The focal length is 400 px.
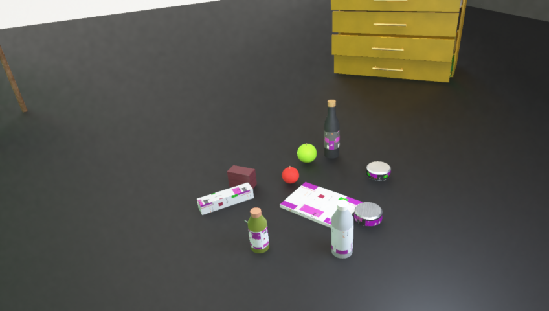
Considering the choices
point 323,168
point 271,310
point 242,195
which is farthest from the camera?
point 323,168

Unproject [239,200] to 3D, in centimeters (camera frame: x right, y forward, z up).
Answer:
(-12.1, 136.4, -15.4)

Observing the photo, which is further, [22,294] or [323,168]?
[323,168]

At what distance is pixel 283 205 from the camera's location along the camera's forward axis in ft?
4.32

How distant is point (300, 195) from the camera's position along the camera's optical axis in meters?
1.36

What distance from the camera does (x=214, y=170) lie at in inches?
61.52

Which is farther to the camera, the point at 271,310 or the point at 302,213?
the point at 302,213

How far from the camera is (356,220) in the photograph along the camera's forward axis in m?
1.23

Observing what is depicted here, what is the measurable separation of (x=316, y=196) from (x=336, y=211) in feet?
0.94

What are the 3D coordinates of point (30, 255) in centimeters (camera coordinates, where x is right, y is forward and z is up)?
(-74.6, 121.5, -30.5)

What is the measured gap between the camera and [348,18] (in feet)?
7.20

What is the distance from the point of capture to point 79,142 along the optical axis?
1873mm

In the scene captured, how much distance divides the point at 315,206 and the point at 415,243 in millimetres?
327

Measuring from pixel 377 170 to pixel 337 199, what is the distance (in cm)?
20.8

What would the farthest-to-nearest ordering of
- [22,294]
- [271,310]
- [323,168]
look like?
[323,168], [22,294], [271,310]

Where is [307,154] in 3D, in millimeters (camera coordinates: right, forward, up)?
(125, 1520, 4)

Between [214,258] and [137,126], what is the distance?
1067 mm

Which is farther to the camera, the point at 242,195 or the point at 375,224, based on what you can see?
the point at 242,195

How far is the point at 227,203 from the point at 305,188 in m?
0.27

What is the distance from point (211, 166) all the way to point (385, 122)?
81.3 centimetres

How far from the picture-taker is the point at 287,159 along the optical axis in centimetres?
159.4

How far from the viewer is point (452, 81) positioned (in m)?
2.18

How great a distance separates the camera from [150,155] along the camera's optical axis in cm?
171.2
